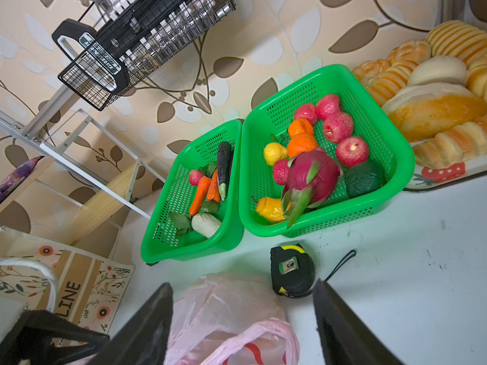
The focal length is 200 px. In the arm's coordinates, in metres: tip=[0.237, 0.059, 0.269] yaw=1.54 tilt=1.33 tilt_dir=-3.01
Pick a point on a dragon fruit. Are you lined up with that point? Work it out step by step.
Dragon fruit: pixel (314, 174)
Spot straight below the gripper: (357, 362)
Gap right in the picture ≈ 0.036 m (as if seen from straight overhead; perspective puts the point's pixel left of the landing spot)
Gap up in the picture ≈ 0.194 m
Picture right, in the arm's axes = (cos(yaw), sin(yaw)) = (cos(1.54), sin(1.54)) = (0.031, 1.000)
Picture up, in the arm's axes = (-sin(yaw), cos(yaw)) = (-1.000, 0.031)
Move = gap right · picture right + gap up · picture up = 0.036 · (0.031, 1.000) + 0.194 · (-1.000, 0.031) = (-0.193, 0.042) m
Target = tip + move = (0.237, 0.059) + (-0.193, 0.042) = (0.044, 0.101) m
Distance to move = √((-0.193)² + 0.042²) = 0.198 m
Lined up (within 0.02 m)? 0.198 ≥ 0.02, so no
